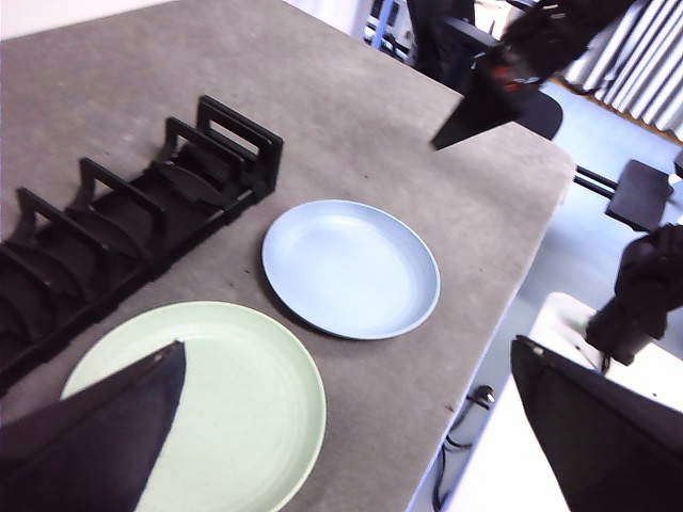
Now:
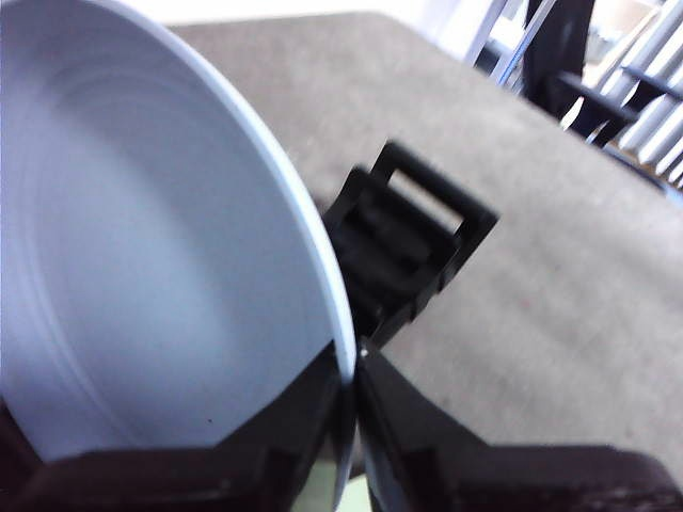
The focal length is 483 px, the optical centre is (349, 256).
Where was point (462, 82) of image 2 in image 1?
[315, 39]
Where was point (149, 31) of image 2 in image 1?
out of view
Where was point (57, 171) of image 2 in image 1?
out of view
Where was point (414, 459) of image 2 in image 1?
on the gripper
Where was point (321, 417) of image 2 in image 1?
on the gripper
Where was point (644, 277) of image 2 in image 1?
[444, 176]
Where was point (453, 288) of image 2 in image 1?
[270, 200]
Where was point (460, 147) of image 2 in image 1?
[300, 96]
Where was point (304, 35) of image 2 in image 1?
[165, 20]
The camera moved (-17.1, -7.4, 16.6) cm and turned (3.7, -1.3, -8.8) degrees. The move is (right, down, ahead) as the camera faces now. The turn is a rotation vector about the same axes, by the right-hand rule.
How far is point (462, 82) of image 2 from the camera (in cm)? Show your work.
In image 1: (315, 39)
Lens distortion: small
Without the rotation = (315, 39) rotated by (-3.7, 1.3, 8.8) degrees = (357, 74)
Parallax in x = 357 - 462 = -105 px
Pixels from centre = 357 - 349 = 8 px
Depth = (focal length * move right - pixels from centre * move ahead) / parallax = (483 * (-17.1) - 8 * 16.6) / (-105) = (-8259.3 - 132.8) / (-105) = -8392.1 / (-105) = 79.9 cm
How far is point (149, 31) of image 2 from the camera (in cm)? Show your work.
In image 1: out of view, so can't triangulate
Estimated depth: about 12.3 cm
